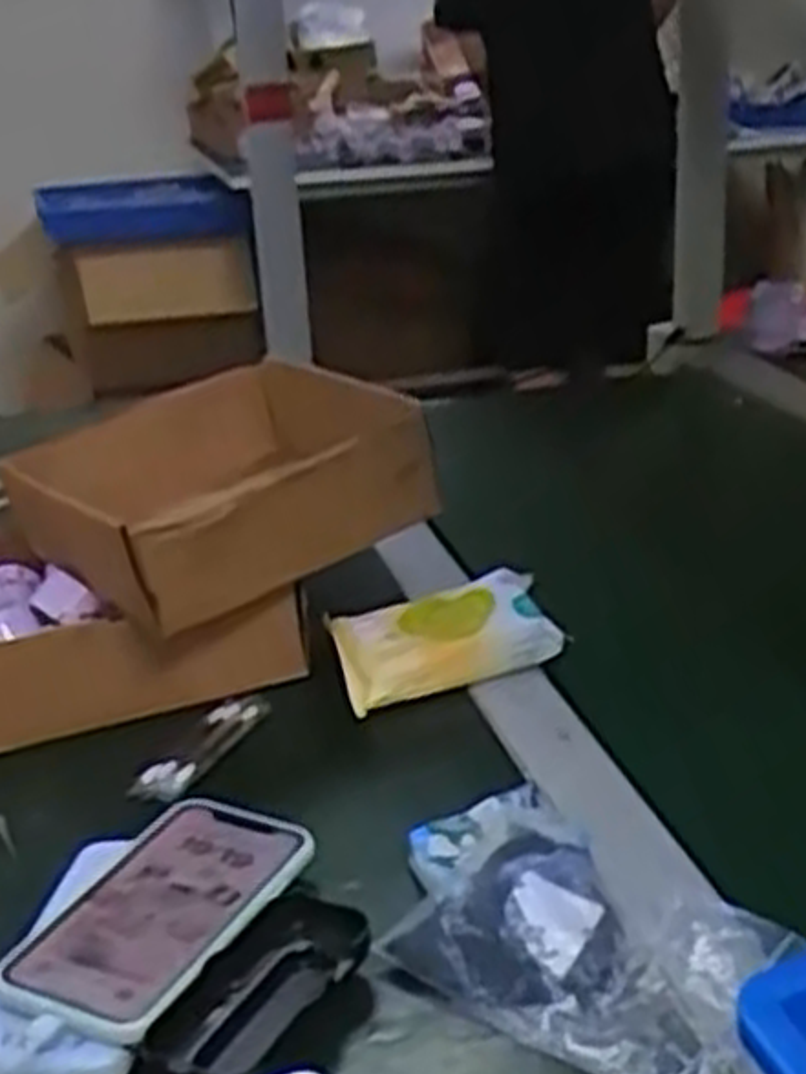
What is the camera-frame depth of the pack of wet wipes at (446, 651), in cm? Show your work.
Opposite edges: (347, 697), (564, 633)
Real size across the view: about 14.1 cm
Size in the image = sqrt((564 - 347)^2 + (697 - 633)^2) = 226 px
Focal length: about 1370 px
Depth = focal length * real size / size in the image = 1370 * 14.1 / 226 = 85.5 cm
